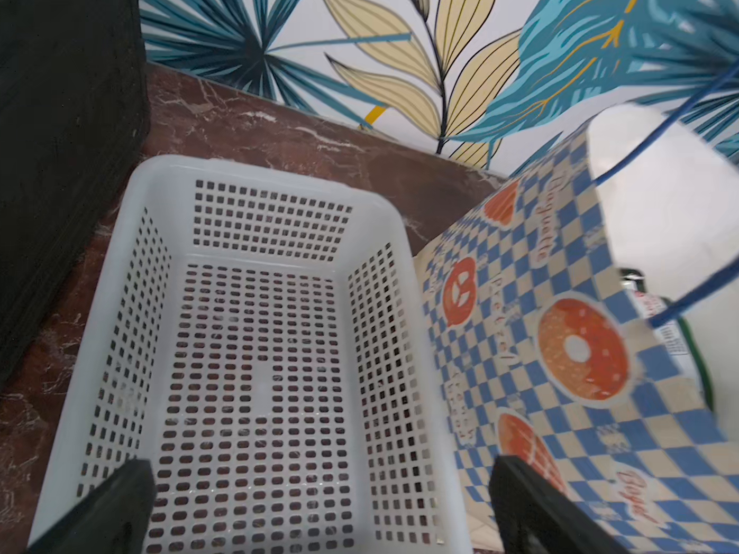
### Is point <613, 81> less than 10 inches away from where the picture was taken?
no

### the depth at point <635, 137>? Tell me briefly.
Estimated at 11.9 inches.

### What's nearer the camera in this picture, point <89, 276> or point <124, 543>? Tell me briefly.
Closer: point <124, 543>

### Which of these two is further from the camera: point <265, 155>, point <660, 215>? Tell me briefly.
Point <265, 155> is the more distant one.

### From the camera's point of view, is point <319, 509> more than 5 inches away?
yes

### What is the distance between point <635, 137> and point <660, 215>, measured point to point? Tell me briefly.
Estimated: 3.9 inches.

